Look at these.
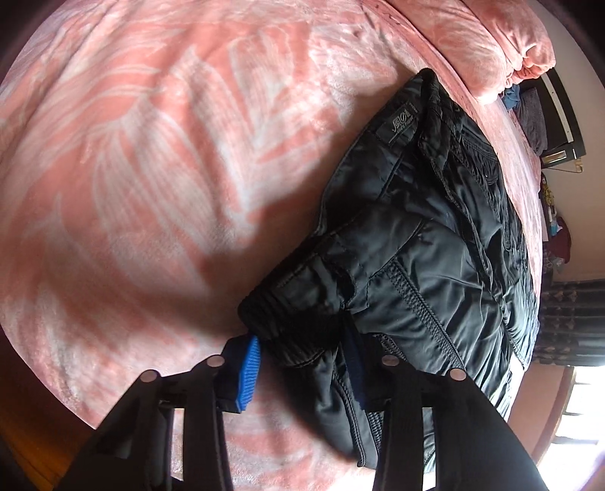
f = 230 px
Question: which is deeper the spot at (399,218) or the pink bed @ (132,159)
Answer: spot at (399,218)

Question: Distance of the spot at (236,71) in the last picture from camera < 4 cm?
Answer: no

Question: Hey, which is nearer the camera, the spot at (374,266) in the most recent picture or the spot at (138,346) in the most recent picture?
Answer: spot at (138,346) in the most recent picture

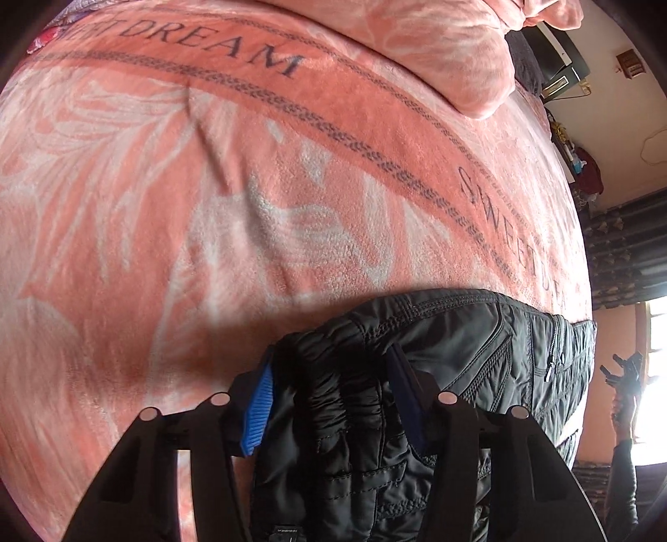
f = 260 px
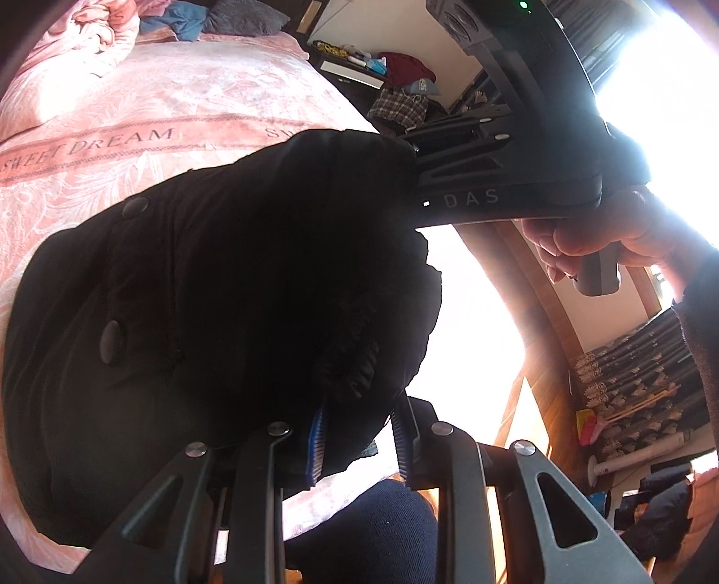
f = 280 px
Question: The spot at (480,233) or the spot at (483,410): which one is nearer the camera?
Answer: spot at (483,410)

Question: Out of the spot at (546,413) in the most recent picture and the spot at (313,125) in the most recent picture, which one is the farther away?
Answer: spot at (546,413) in the most recent picture

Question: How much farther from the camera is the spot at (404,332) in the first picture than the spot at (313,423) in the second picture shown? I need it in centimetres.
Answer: 2.8

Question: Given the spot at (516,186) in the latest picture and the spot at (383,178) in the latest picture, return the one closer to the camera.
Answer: spot at (516,186) in the latest picture

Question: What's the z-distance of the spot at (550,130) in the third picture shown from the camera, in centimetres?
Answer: 6.5

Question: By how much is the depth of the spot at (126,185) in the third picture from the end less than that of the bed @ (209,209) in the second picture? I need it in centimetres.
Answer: 2.9

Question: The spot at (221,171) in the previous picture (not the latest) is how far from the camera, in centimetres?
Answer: 11.8

